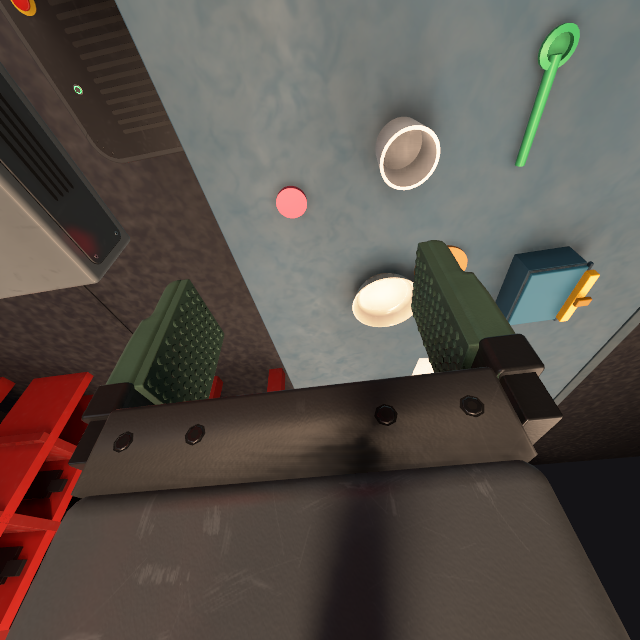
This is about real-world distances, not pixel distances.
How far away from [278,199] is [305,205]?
0.127ft

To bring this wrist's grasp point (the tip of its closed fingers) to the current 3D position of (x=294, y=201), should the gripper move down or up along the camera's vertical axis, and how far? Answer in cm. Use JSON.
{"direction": "up", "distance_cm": 15.6}

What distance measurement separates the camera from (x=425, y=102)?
1.090 feet

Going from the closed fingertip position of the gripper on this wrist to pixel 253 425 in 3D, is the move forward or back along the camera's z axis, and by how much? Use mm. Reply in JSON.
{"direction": "back", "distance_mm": 66}

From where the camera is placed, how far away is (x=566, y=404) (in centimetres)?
275.8

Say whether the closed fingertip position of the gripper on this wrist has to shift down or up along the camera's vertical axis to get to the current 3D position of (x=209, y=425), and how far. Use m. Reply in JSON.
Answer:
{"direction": "down", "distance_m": 0.036}

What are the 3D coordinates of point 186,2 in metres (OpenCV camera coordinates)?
(-0.126, -0.300, 0.269)

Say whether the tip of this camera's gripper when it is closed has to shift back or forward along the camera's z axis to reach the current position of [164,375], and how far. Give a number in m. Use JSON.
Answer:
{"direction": "back", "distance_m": 0.034}

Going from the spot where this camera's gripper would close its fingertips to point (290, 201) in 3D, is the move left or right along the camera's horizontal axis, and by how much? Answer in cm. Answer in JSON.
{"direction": "left", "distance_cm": 3.6}

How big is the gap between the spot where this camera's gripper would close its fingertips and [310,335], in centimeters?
50.8

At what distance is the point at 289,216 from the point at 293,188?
0.136 ft

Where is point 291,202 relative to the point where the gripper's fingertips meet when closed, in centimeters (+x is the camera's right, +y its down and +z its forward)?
(-3.5, -15.5, 27.5)

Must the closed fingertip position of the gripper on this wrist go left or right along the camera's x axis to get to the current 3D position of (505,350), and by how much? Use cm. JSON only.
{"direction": "right", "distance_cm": 5.3}

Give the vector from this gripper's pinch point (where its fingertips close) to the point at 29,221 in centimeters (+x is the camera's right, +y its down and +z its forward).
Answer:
(-22.2, -6.6, 9.3)

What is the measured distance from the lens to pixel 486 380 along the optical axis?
0.205ft

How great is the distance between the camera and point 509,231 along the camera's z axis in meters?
0.461

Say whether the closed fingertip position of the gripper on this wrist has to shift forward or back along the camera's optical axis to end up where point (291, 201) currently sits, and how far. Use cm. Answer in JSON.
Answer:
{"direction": "forward", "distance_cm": 27.4}

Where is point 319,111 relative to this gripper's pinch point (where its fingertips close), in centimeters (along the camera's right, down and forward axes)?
(0.5, -23.3, 20.4)

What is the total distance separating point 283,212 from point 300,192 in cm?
3.9

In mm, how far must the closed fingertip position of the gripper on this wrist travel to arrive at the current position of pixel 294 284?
402
